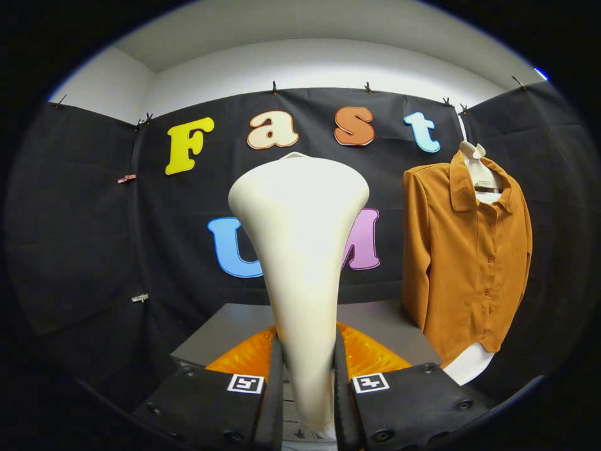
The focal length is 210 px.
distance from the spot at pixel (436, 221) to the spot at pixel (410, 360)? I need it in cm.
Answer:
32.1 cm
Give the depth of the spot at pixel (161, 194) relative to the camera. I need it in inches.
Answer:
34.7 in
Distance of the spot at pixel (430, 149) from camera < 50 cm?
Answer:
nope
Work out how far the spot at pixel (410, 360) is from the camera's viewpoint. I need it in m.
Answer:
0.261 m
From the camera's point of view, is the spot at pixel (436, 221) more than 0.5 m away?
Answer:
nope
